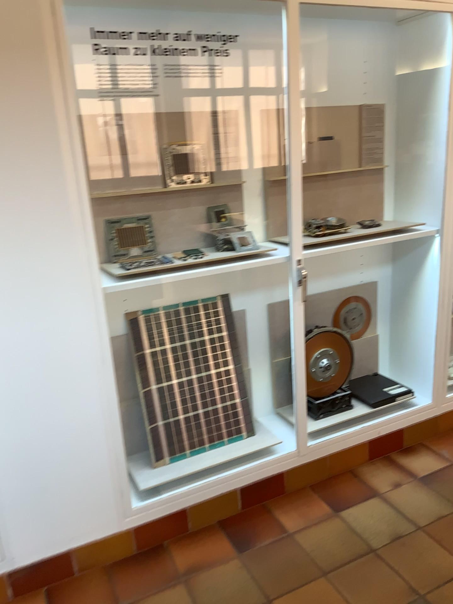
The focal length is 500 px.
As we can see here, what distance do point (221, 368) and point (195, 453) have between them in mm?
415

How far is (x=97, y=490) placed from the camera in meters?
1.99

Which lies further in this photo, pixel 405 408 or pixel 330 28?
pixel 405 408

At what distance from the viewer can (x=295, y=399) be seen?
2.33m

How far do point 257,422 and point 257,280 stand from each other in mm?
777

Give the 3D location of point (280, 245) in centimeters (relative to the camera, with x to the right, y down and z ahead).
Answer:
(26, -23, 232)

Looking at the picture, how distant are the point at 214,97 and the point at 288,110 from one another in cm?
34

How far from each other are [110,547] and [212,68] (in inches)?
81.7

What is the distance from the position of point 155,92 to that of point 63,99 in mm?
469

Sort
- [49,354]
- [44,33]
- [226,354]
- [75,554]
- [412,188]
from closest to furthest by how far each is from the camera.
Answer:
[44,33]
[49,354]
[75,554]
[226,354]
[412,188]

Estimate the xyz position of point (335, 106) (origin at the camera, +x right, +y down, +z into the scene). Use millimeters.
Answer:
(551, -952, 2527)

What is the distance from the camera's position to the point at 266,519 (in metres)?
2.25

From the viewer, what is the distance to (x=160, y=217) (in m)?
2.22

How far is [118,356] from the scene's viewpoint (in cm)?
230

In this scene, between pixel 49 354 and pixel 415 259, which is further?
pixel 415 259

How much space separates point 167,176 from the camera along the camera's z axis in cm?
220

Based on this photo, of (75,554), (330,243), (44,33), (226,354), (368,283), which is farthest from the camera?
(368,283)

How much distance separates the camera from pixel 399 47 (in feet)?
8.40

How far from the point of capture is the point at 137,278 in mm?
1957

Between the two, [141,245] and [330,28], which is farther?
[330,28]

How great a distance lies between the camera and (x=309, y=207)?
2.56 meters

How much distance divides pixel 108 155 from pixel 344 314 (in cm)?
151

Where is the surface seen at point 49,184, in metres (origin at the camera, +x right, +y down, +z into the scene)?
(-0.58, -0.37, 1.66)
